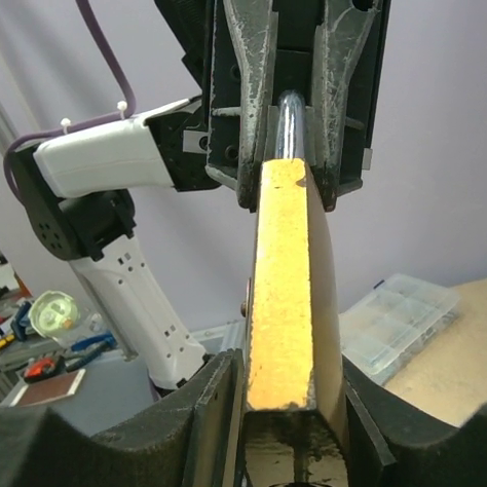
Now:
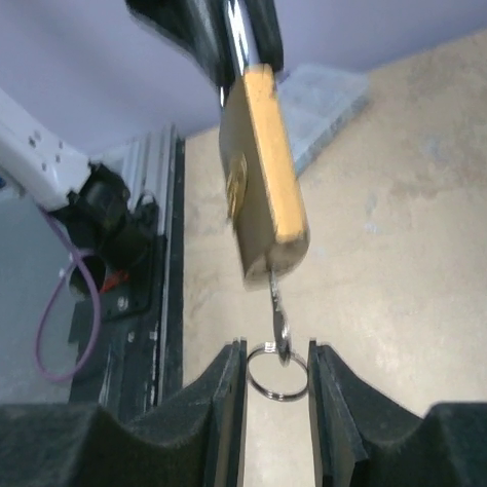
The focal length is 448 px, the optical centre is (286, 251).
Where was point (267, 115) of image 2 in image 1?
moved
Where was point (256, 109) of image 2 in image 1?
moved
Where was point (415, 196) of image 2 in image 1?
out of view
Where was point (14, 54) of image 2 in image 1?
[155, 245]
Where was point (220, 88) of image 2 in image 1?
moved
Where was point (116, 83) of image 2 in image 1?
[230, 274]
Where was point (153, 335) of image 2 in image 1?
out of view
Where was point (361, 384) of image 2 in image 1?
on the gripper
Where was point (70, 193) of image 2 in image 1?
[180, 376]
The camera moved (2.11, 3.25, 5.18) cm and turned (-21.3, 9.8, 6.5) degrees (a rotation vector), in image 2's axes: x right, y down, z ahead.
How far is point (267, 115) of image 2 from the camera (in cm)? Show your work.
Same point in image 1: it moved, so can't triangulate
Estimated depth ≈ 12.3 cm
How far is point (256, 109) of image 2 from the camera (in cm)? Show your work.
Same point in image 1: it moved, so can't triangulate
Estimated depth ≈ 12.3 cm
